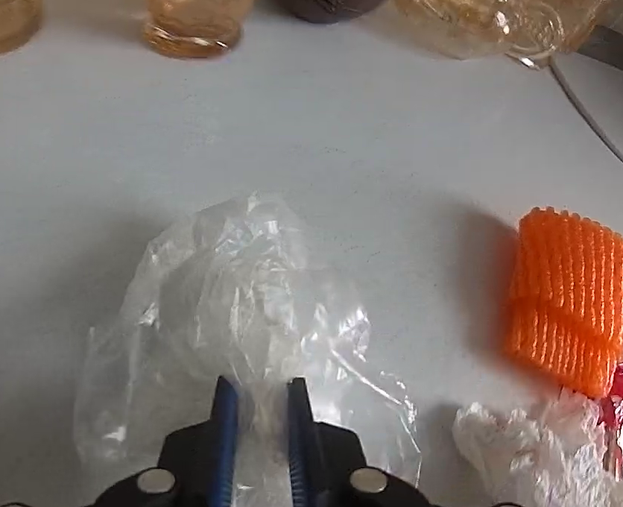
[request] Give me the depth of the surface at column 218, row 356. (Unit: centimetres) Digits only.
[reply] 11.1
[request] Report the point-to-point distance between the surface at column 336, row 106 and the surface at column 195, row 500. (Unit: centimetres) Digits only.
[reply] 18.1
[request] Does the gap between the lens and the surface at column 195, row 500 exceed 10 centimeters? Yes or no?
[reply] no
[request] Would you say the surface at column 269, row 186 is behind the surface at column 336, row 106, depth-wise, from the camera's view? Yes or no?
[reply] no
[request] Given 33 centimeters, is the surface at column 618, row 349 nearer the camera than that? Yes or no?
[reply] yes
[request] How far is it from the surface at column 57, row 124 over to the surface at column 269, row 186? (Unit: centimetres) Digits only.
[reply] 9.0
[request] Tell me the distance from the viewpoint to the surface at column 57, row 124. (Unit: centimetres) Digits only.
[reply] 15.8
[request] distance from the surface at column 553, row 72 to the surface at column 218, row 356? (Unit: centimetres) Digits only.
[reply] 35.4
